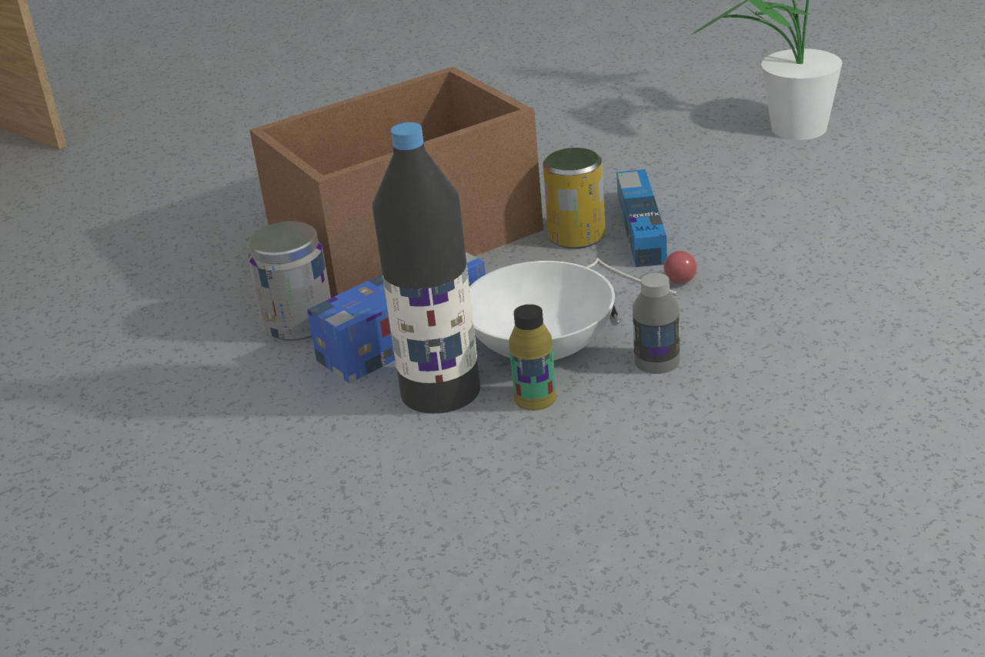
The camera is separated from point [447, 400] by 1.45 m.
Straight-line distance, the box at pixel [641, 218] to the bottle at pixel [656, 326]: 0.28 m.
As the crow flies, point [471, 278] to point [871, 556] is 0.58 m.
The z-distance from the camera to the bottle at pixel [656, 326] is 1.45 m.
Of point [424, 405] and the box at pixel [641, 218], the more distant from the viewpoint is the box at pixel [641, 218].
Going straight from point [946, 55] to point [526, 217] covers 0.84 m.
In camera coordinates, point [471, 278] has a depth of 1.58 m.
